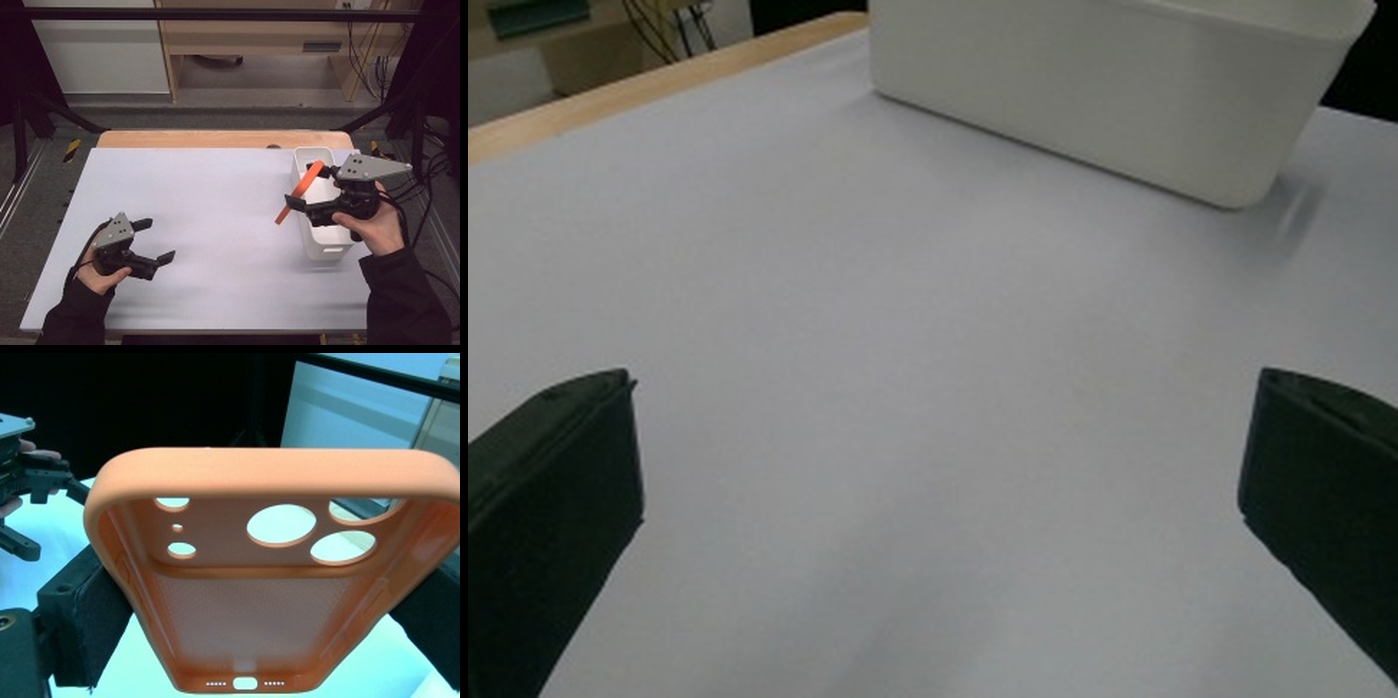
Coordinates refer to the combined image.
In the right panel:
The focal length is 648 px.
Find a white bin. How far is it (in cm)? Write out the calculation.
Pixel: (1117, 90)
Edges: (902, 104), (1319, 104)
Size in the image = 1319 - 902 = 417 px
True size ≈ 24.0 cm
Depth = focal length × true size / size in the image = 648 × 24.0 / 417 = 37.3 cm
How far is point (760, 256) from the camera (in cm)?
30.9
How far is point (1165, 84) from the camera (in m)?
0.333
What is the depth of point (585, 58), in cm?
175.6
